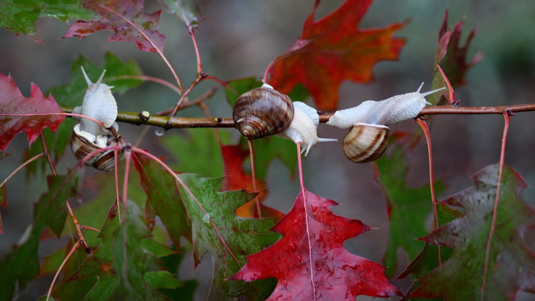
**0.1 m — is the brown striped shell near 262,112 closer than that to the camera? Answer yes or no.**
no

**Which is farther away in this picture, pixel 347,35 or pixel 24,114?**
pixel 347,35

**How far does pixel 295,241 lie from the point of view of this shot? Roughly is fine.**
0.24 m

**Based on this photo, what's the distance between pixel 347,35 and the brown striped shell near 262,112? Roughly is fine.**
0.10 m

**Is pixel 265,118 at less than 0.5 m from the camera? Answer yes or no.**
yes

